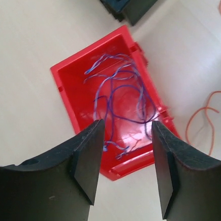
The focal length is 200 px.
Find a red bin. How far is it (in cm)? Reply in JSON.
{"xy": [65, 86], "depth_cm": 26.8}
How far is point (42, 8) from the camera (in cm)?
37.3
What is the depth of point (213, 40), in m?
0.30
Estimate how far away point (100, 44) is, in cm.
25.5
